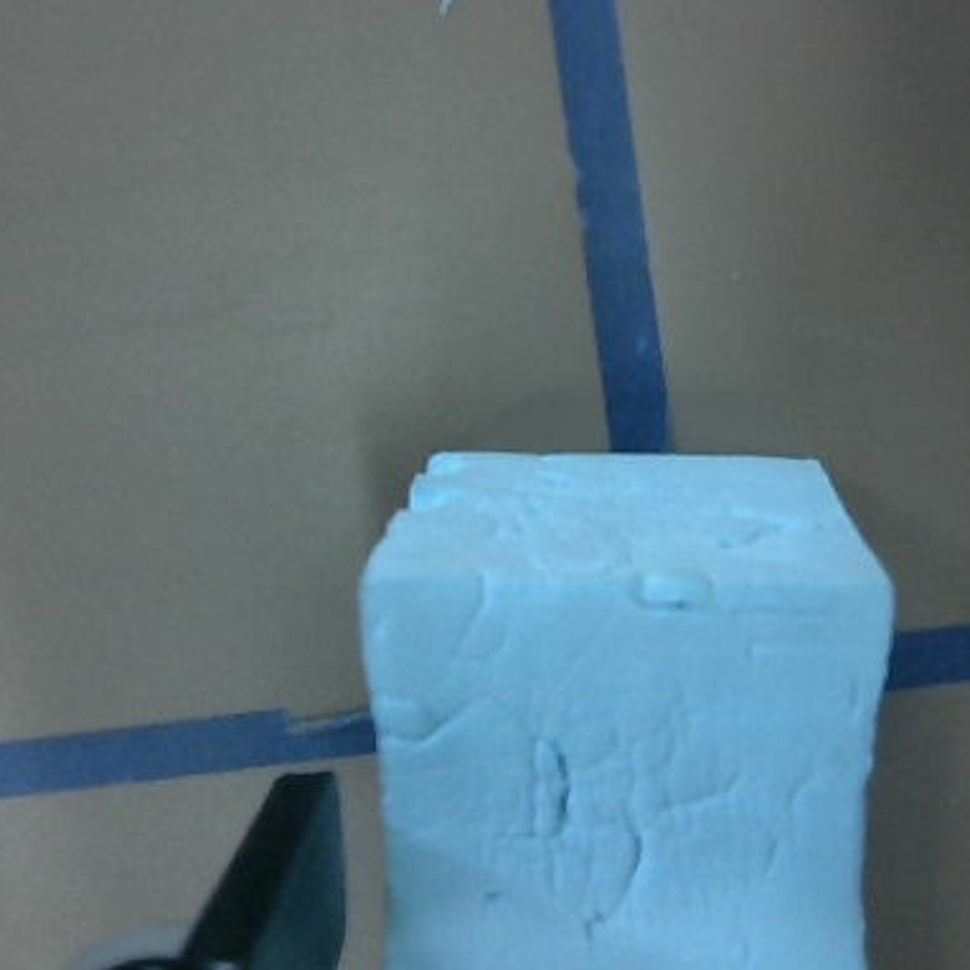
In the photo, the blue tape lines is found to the left of the gripper.
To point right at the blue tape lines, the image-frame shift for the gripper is up.
